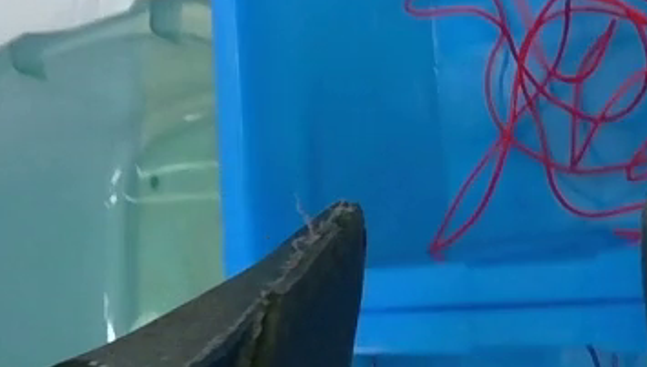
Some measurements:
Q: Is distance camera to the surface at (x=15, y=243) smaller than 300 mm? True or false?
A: False
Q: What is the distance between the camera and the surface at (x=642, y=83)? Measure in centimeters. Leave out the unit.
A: 27.4
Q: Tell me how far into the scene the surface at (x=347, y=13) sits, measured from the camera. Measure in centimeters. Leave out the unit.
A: 29.2
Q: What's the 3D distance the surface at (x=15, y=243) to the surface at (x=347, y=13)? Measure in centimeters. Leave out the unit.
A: 24.8
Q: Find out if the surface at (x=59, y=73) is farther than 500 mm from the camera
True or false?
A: False
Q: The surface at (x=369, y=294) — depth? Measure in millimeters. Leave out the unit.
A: 220
